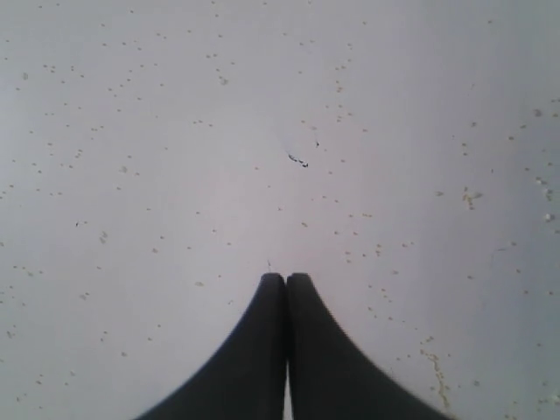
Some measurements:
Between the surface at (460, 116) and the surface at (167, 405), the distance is 24.5 centimetres.
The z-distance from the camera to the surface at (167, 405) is 6.2 centimetres.
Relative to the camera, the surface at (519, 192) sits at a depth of 25.0 centimetres.
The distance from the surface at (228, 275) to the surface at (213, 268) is 1.2 centimetres.
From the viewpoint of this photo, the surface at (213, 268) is 28.9 centimetres away.
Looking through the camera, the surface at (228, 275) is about 28.6 centimetres away.
